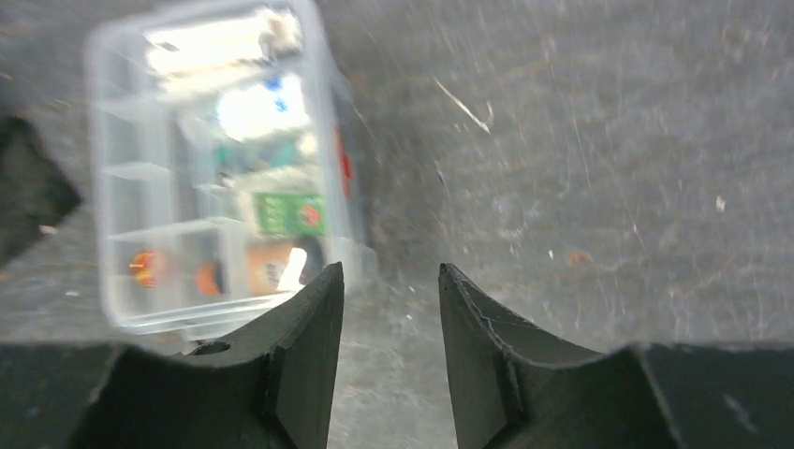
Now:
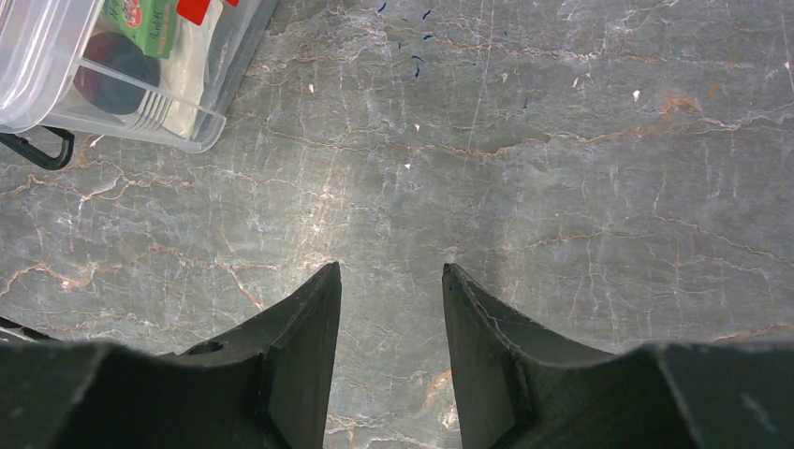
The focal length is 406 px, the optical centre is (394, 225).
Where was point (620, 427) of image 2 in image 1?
on the gripper
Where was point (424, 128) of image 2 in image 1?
[416, 289]
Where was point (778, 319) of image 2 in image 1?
hidden
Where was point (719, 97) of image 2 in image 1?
[601, 251]
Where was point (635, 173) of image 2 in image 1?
[560, 305]
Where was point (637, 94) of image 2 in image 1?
[551, 253]
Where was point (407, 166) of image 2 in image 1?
[408, 317]
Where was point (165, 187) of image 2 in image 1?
hidden
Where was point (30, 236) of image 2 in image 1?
hidden
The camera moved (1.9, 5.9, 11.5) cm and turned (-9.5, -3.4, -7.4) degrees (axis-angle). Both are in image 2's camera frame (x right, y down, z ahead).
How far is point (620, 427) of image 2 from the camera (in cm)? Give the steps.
Same point in image 1: it moves with the camera, so can't triangulate
Depth ≈ 3.8 cm
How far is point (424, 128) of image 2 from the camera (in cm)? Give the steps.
Same point in image 1: (416, 289)
Lens distortion: small
With the camera's turn undone = (416, 289) rotated by (9.5, 3.4, 7.4) degrees = (436, 225)
Shift in y = 225 − 128 = 97 px
Pixels from centre = 225 − 225 = 0 px
Depth = (focal length × move down − pixels from centre × move ahead) / shift = (406 × 5.9 − 0 × 11.5) / 97 = (2395.4 − 0) / 97 = 2395.4 / 97 = 24.7 cm
